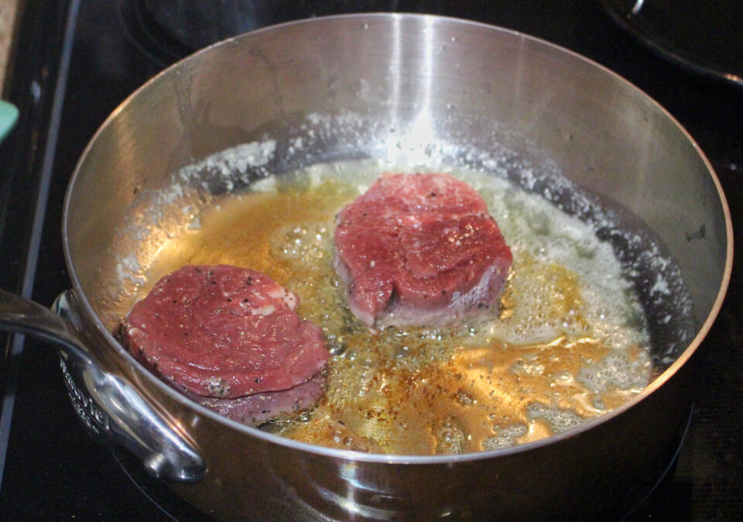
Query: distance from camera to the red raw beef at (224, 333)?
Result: 17.1 in
